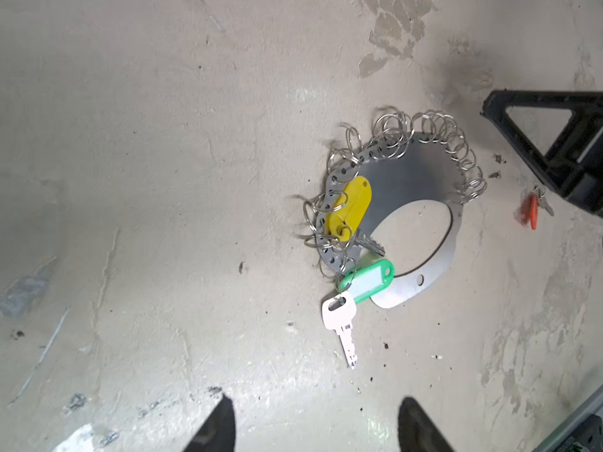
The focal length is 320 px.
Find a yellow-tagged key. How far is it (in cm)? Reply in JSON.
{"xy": [345, 217], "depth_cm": 23.0}
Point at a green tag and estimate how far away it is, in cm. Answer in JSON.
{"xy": [371, 279], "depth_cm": 23.5}
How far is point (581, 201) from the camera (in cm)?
21.3
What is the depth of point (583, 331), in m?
0.446
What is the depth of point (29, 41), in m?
0.144
